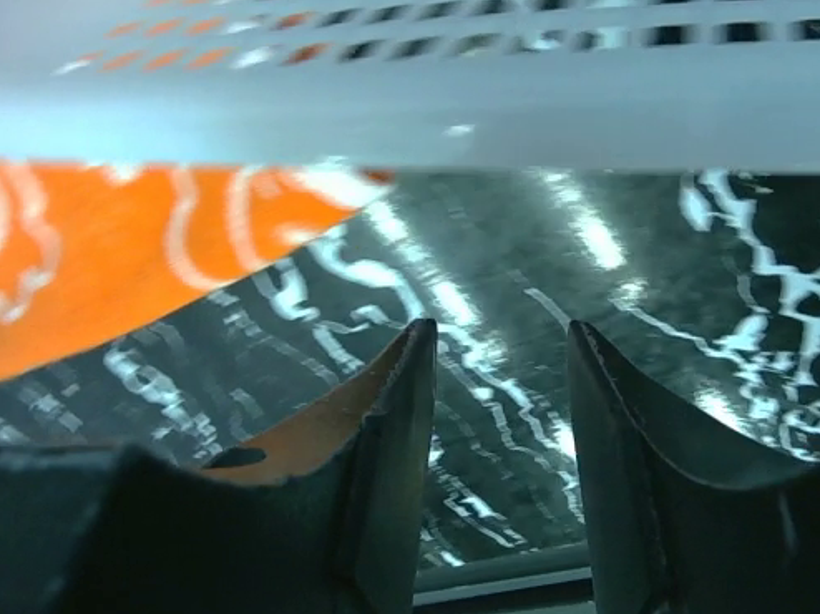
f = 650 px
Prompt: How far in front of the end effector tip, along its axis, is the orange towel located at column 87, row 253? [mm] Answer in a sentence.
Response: Along where the gripper points, the separation between its tips and the orange towel is 103 mm.

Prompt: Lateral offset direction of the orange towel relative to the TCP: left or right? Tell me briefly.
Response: The orange towel lies to the gripper's left.

